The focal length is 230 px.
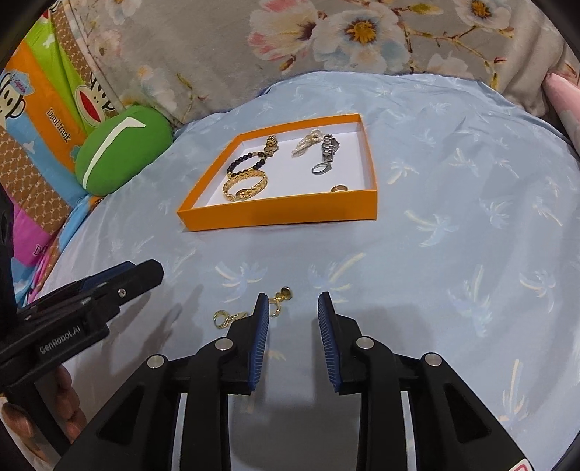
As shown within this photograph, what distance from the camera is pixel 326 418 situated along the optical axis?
9.7 centimetres

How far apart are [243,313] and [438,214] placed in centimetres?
18.6

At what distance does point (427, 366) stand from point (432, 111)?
16.06 inches

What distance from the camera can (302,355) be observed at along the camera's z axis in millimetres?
129

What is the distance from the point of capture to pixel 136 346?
6.33 inches

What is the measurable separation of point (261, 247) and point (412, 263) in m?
0.13

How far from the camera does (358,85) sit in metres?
0.39

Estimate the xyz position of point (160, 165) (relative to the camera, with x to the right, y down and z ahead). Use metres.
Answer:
(-0.322, -0.177, 0.483)

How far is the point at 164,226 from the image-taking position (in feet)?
0.93

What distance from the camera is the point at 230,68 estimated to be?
460 millimetres

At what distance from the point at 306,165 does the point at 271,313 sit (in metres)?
0.20

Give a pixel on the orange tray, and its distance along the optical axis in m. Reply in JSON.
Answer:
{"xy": [281, 214], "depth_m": 0.206}

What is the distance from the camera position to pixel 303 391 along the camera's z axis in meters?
0.11

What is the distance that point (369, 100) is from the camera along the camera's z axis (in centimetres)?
35.9

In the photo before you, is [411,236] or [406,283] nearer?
[406,283]

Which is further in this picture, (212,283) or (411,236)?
(212,283)

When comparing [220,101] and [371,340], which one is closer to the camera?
[371,340]

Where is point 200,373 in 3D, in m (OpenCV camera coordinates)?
(-0.029, 0.044, 0.060)
